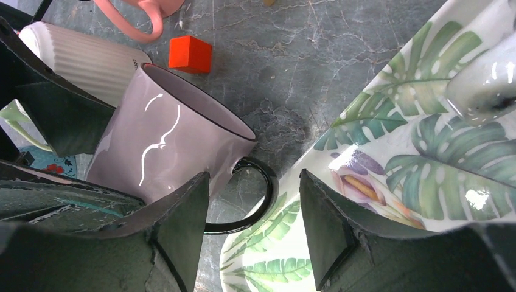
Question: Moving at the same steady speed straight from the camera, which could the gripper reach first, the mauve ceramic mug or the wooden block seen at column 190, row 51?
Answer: The mauve ceramic mug.

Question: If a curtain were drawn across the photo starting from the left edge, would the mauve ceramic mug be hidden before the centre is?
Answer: Yes.

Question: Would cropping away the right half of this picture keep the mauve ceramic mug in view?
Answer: Yes.

